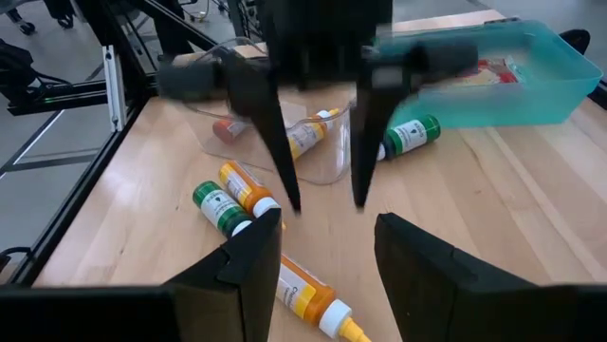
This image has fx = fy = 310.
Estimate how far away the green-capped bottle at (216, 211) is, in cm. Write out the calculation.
True size ≈ 3.5 cm
Endpoints: (209, 219), (231, 197)
Size in the image = √((231 − 209)² + (219 − 197)²) = 31 px
Depth = focal length × true size ÷ size in the image = 310 × 3.5 ÷ 31 = 35.0 cm
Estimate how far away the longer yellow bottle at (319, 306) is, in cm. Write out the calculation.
True size ≈ 3.2 cm
Endpoints: (309, 322), (332, 289)
Size in the image = √((332 − 309)² + (322 − 289)²) = 40 px
Depth = focal length × true size ÷ size in the image = 310 × 3.2 ÷ 40 = 24.8 cm
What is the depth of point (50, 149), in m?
2.08
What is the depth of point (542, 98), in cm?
37.5
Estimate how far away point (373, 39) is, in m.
0.17
